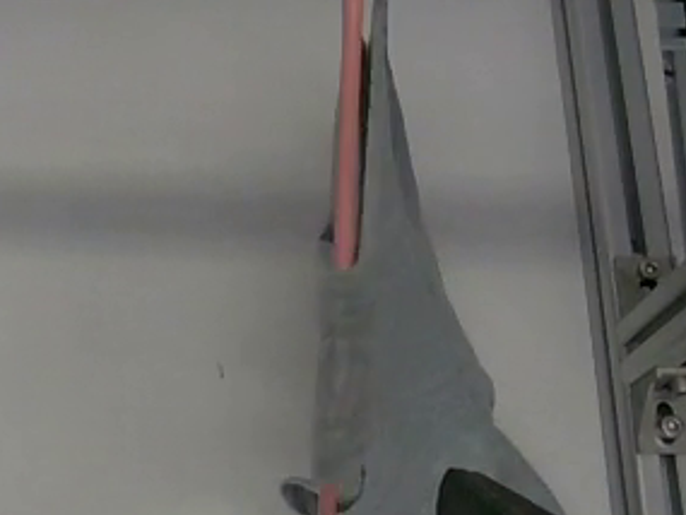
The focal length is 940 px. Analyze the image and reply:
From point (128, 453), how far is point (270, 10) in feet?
1.11

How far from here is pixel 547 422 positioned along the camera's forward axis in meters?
0.59

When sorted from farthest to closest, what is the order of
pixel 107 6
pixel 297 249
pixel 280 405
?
1. pixel 107 6
2. pixel 297 249
3. pixel 280 405

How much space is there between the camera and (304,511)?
54.9 cm

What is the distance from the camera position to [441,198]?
0.65 m

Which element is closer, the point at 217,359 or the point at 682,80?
the point at 217,359

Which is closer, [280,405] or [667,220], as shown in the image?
[280,405]

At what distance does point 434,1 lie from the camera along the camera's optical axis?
2.349ft

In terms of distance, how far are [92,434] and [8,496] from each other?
0.06 metres

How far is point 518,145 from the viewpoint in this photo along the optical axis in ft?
2.20

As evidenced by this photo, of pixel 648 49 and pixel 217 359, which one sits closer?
pixel 217 359

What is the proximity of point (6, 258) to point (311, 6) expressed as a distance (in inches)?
11.23

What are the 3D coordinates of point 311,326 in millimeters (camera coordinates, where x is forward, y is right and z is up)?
(604, -21, -44)

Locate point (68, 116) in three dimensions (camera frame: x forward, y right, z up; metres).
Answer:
(0.654, -0.192, 0.099)

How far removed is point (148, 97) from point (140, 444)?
249mm

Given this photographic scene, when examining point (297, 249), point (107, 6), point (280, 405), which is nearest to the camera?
point (280, 405)

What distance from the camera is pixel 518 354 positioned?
23.89 inches

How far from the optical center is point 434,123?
2.207 ft

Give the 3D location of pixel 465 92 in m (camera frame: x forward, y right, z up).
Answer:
(0.685, 0.081, 0.111)

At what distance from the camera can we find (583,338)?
0.61 meters

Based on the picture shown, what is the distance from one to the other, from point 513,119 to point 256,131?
0.572 feet

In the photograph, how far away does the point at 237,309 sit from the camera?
0.60m

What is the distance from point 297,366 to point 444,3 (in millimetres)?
293
